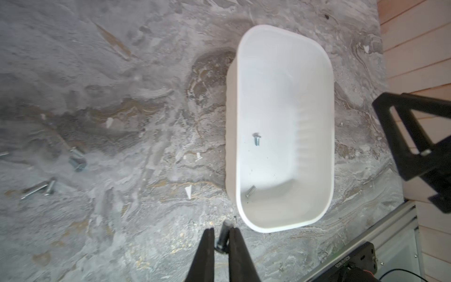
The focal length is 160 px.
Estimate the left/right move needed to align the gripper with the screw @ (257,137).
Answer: 5.9 cm right, more or less.
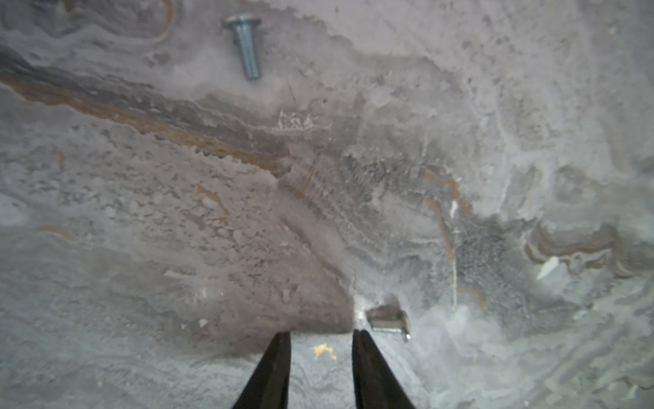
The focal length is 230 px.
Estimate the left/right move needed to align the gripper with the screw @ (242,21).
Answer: 2.3 cm left, more or less.
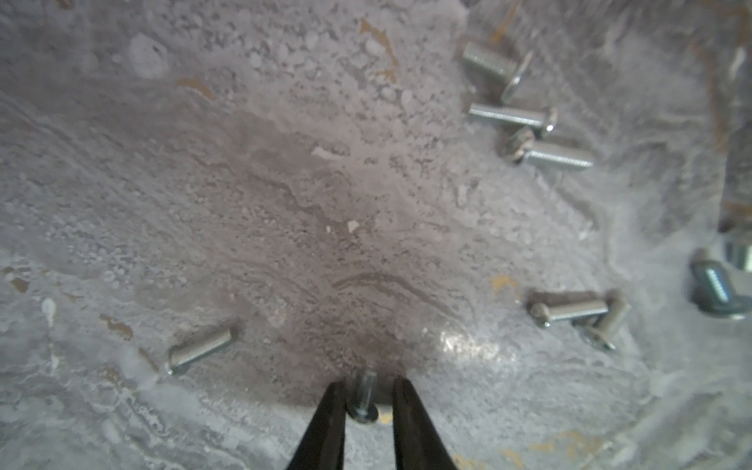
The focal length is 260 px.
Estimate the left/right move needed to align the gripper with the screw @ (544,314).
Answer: 5.4 cm right, more or less.
